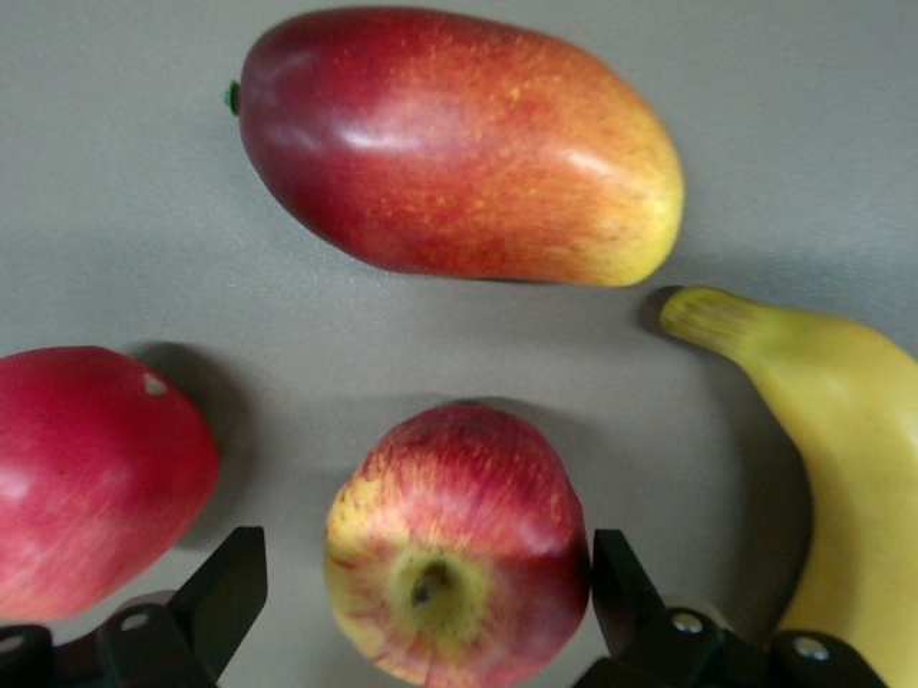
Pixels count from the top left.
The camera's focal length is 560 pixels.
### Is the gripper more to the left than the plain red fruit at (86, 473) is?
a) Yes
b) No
b)

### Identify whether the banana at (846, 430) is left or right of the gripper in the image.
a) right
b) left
a)

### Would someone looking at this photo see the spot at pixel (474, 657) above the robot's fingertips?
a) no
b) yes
a)

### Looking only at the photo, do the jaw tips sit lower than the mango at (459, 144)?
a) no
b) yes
b)

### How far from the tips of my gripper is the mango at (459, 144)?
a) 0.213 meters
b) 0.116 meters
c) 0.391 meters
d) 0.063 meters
b)

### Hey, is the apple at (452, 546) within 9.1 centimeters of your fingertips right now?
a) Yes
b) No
a)

